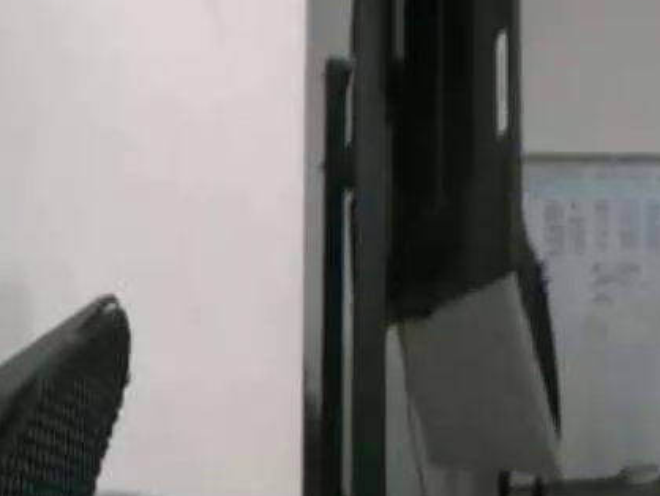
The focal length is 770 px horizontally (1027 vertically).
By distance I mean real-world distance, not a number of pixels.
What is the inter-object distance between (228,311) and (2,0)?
33.4cm

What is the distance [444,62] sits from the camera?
83.8 centimetres

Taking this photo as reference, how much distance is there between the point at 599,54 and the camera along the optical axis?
305.3 centimetres

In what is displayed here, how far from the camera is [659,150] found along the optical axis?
302.4 cm

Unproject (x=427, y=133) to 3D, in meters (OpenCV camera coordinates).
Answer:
(0.113, -0.097, 0.877)

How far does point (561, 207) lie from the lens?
2.801 m

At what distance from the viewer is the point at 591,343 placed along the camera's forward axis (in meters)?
2.754

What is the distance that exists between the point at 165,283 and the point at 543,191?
224.1cm

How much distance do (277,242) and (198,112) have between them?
0.132 meters

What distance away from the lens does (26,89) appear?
0.799 metres

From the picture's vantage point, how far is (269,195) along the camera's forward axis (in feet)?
2.682

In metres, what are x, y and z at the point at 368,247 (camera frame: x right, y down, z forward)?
(0.048, 0.000, 0.914)

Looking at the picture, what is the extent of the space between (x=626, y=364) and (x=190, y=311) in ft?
7.620

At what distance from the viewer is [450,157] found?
824 millimetres

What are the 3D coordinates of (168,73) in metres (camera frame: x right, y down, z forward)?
(-0.168, -0.137, 0.817)

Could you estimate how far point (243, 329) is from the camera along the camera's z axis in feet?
2.627

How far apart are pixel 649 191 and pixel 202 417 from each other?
96.41 inches

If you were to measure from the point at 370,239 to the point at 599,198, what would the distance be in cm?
213.0
